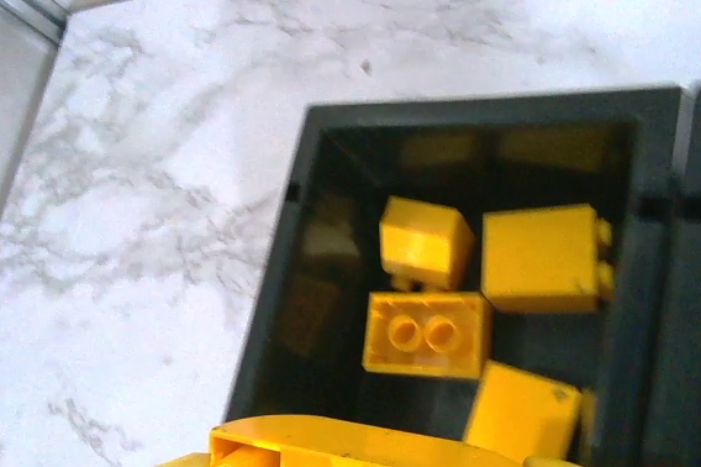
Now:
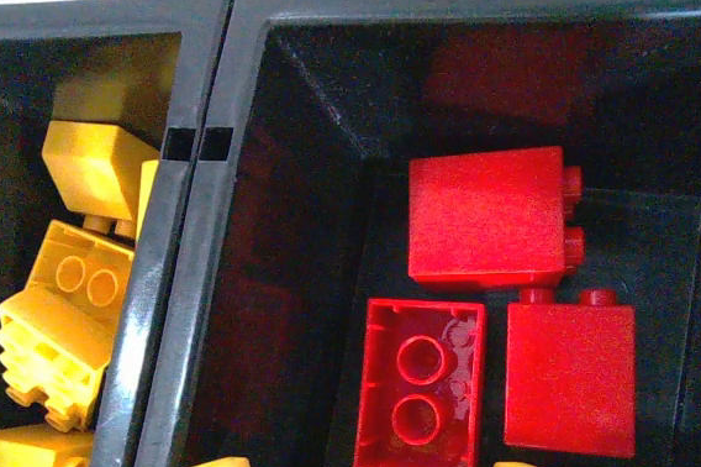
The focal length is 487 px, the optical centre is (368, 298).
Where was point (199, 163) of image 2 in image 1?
[682, 227]
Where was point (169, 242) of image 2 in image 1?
[656, 288]
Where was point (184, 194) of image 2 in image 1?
[664, 250]
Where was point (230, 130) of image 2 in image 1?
out of view
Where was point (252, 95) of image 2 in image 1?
out of view
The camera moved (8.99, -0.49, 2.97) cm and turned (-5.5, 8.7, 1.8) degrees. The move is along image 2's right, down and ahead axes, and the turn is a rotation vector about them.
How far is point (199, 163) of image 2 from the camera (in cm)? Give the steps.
In image 1: (682, 227)
Lens distortion: small
Corrected for the turn = (682, 227) rotated by (5.5, -8.7, -1.8) degrees = (588, 178)
Parallax in x = 588 - 199 = 389 px
Pixels from centre = 588 - 368 = 220 px
Depth = (focal length × move right - pixels from centre × move ahead) / parallax = (487 × 8.99 - 220 × 2.97) / 389 = (4378.13 - 653.4) / 389 = 3724.73 / 389 = 9.6 cm
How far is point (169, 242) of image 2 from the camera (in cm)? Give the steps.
In image 1: (656, 288)
Lens distortion: small
Corrected for the turn = (656, 288) rotated by (5.5, -8.7, -1.8) degrees = (564, 236)
Parallax in x = 564 - 169 = 395 px
Pixels from centre = 564 - 368 = 196 px
Depth = (focal length × move right - pixels from centre × move ahead) / parallax = (487 × 8.99 - 196 × 2.97) / 395 = (4378.13 - 582.12) / 395 = 3796.01 / 395 = 9.6 cm
